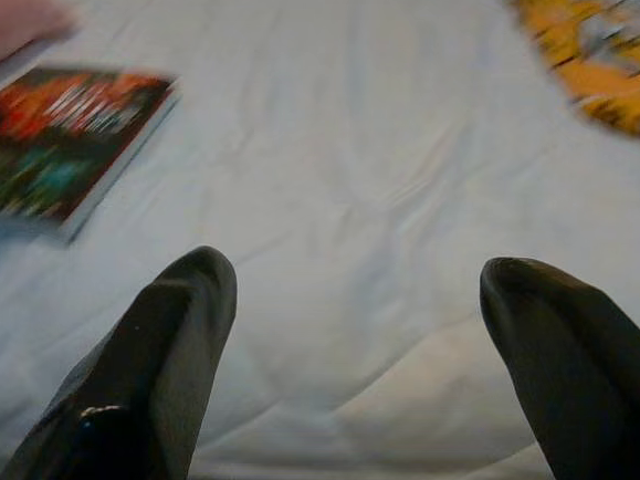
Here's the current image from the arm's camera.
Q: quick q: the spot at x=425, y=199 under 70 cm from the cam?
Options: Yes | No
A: Yes
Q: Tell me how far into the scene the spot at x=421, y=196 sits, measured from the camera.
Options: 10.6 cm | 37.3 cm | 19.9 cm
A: 37.3 cm
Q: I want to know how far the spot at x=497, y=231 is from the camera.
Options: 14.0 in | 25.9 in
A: 14.0 in
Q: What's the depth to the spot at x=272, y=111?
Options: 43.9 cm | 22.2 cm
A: 43.9 cm
